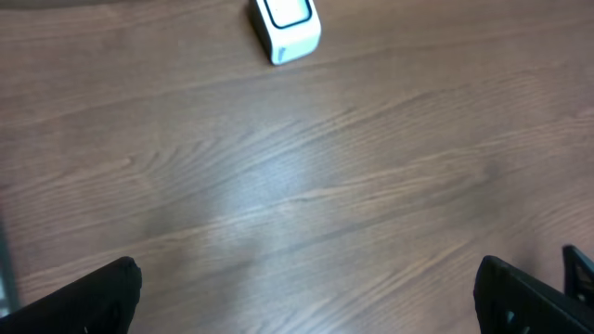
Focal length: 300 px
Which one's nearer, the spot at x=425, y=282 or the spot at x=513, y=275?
The spot at x=513, y=275.
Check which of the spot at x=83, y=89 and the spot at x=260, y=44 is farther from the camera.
The spot at x=260, y=44.
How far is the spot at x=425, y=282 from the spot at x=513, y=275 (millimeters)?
484 millimetres.
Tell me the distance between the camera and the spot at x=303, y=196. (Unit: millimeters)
483 millimetres.
